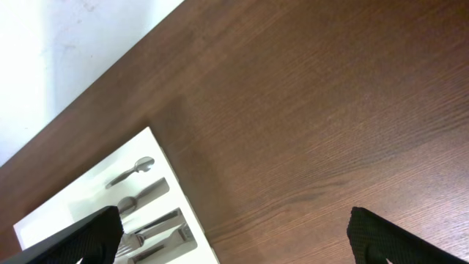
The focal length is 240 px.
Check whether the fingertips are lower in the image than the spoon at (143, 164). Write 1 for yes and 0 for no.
1.
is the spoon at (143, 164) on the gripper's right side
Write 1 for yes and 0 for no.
0
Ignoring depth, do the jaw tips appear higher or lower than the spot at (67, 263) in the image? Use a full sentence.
In the image, the jaw tips appear higher than the spot at (67, 263).
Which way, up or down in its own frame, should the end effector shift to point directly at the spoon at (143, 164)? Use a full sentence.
In the end effector's frame, the vertical direction toward the spoon at (143, 164) is down.
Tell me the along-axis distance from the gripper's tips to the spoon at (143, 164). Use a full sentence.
Counting only the direction the gripper points, the spoon at (143, 164) is ahead of the jaw tips by 32.1 cm.
